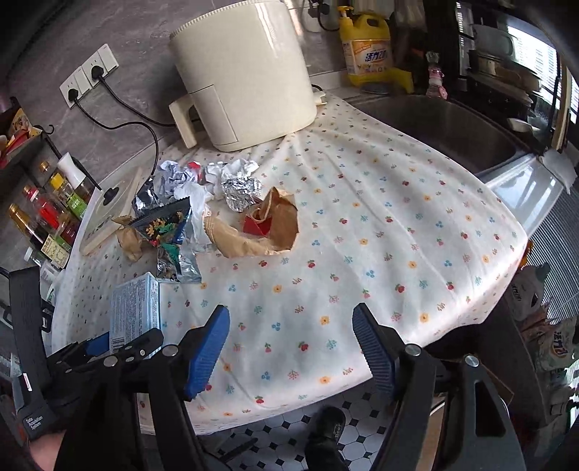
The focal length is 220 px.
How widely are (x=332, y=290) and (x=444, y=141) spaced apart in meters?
0.538

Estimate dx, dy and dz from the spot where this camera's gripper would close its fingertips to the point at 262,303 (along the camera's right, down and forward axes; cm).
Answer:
(-2.4, 1.1, 5.8)

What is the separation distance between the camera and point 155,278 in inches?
8.70

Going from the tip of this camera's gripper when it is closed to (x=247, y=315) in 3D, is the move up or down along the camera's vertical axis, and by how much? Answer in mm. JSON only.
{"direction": "down", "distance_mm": 21}

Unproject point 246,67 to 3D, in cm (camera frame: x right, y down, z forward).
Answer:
(-6.1, -25.7, 23.6)

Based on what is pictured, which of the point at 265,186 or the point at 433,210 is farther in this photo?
the point at 265,186

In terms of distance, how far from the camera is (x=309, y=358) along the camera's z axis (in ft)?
0.497

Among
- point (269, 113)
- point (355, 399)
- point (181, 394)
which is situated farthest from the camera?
point (355, 399)

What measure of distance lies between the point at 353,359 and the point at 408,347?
8.4 cm

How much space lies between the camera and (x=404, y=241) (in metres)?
0.185

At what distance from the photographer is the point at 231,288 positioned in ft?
0.670

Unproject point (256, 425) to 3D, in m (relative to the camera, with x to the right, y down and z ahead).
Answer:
(-0.160, 0.867, 0.831)

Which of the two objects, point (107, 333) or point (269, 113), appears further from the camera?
point (269, 113)

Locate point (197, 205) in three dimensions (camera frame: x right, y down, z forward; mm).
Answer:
(-96, -44, 215)

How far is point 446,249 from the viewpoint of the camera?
16.6 centimetres

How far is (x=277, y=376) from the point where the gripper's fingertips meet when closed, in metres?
0.064

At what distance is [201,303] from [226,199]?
119 mm

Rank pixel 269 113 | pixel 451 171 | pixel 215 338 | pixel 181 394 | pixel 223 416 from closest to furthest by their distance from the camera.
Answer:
1. pixel 181 394
2. pixel 215 338
3. pixel 223 416
4. pixel 451 171
5. pixel 269 113

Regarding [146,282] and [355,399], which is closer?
[146,282]

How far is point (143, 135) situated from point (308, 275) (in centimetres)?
57.0

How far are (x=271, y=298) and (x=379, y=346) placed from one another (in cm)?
12.3

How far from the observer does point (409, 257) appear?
0.175 m

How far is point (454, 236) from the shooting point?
16.8 centimetres

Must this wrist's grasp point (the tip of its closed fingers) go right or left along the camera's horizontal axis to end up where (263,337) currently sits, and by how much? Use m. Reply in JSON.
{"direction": "left", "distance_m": 0.022}

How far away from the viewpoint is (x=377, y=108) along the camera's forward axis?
418 millimetres

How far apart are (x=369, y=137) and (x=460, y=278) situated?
23.3 centimetres

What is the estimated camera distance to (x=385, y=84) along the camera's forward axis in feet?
1.384
